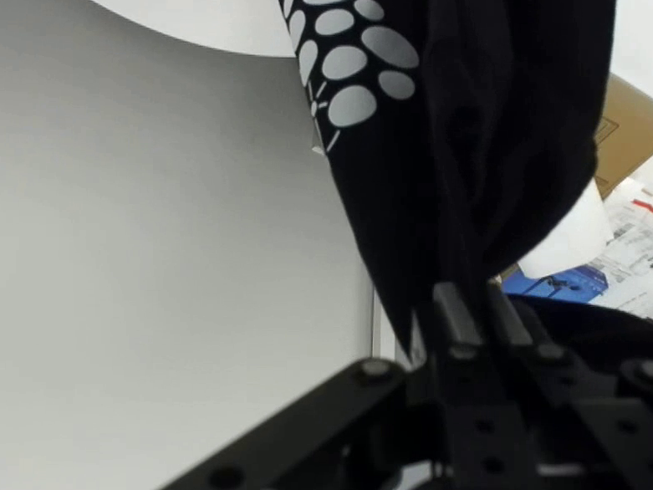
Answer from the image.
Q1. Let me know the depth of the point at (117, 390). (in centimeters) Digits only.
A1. 77.7

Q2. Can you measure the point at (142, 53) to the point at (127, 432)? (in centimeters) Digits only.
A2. 72.4

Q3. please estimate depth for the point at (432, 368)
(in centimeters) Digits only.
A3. 12.7

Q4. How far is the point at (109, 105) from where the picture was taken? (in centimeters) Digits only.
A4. 105.2

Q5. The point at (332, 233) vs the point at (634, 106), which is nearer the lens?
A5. point at (634, 106)

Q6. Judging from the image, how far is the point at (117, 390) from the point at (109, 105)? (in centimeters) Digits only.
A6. 50.8

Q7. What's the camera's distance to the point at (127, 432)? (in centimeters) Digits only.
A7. 74.9

